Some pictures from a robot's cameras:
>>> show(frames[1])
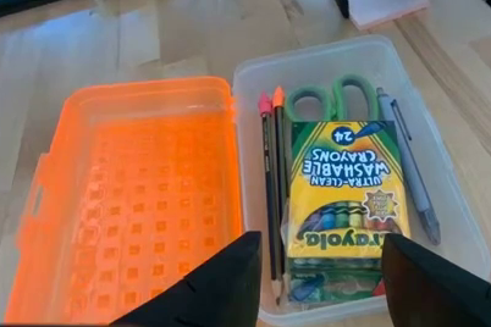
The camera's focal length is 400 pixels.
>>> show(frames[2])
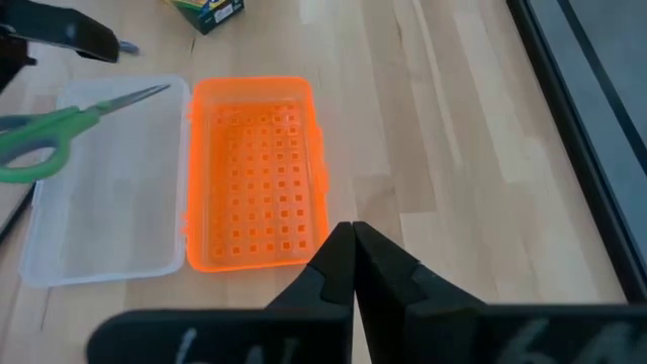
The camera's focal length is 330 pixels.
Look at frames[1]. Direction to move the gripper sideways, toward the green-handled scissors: right.
